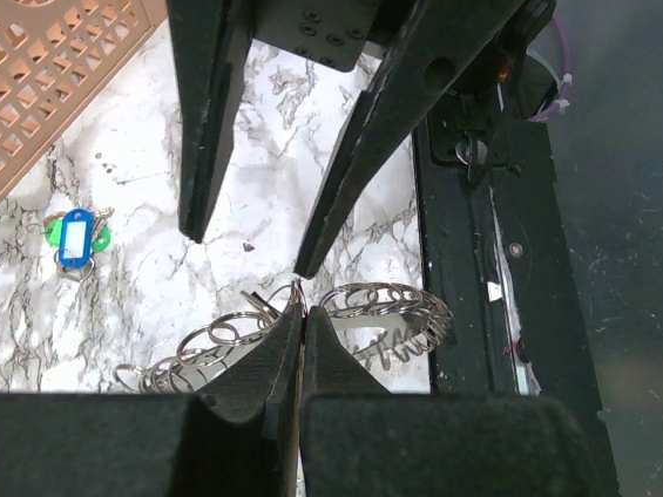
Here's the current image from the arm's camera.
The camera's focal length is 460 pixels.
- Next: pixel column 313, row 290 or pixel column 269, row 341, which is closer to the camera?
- Pixel column 269, row 341.
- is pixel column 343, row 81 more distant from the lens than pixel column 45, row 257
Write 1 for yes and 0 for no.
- 1
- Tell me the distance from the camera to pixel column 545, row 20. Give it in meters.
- 0.344 m.
